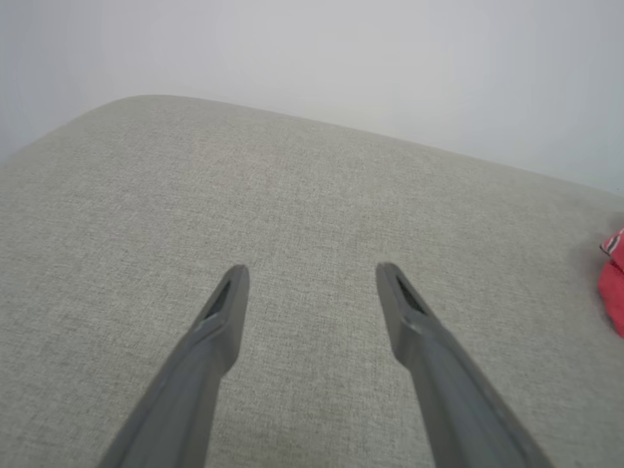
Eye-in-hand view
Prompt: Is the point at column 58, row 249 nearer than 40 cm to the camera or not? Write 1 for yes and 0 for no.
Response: 1

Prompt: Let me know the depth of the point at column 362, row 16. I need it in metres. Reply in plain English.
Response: The point at column 362, row 16 sits 0.440 m from the camera.

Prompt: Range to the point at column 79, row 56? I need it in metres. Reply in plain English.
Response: From where the picture was taken, the point at column 79, row 56 is about 0.510 m away.

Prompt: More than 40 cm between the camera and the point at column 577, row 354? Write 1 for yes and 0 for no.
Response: 0

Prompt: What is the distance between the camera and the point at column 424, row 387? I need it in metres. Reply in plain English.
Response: The estimated depth of the point at column 424, row 387 from the camera is 0.071 m.

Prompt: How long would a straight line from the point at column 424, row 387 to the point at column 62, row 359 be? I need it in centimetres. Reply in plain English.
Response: From the point at column 424, row 387 to the point at column 62, row 359 it is 16.8 cm.

